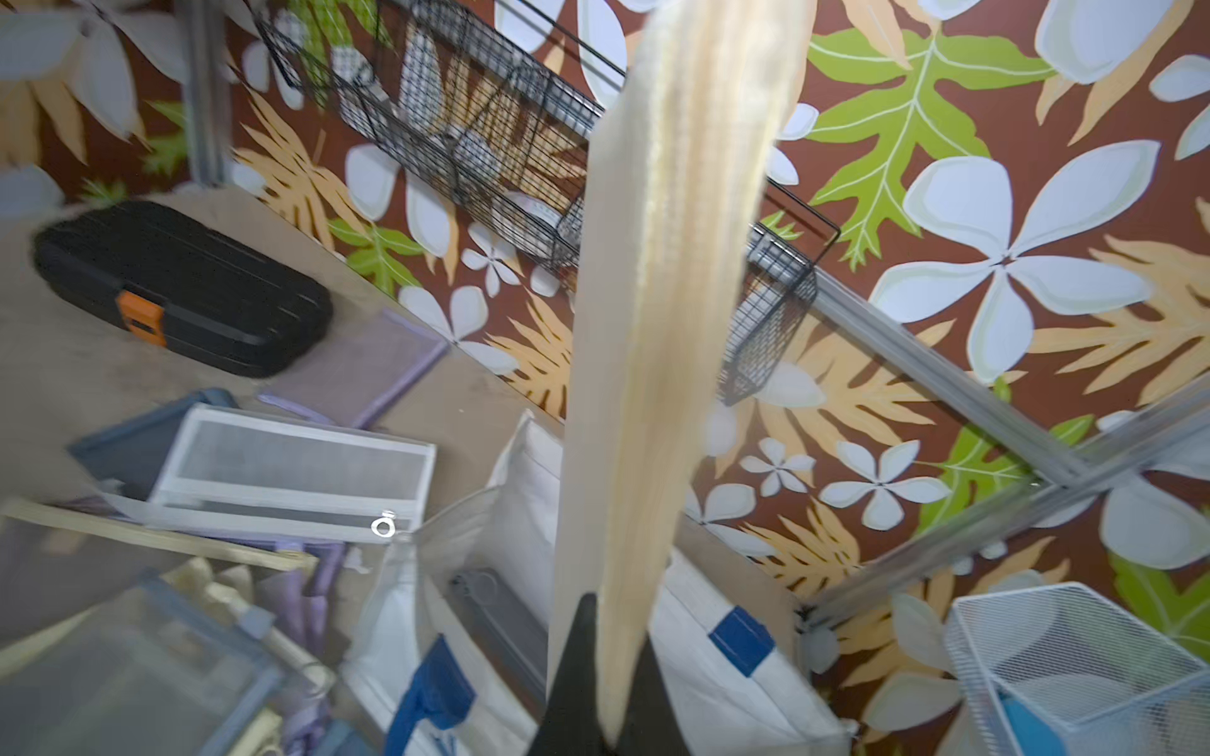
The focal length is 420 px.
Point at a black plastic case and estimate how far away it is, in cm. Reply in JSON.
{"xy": [132, 261], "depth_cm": 44.9}
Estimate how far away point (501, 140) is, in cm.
52.7
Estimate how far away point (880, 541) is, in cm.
61.1
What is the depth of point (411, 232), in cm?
64.3
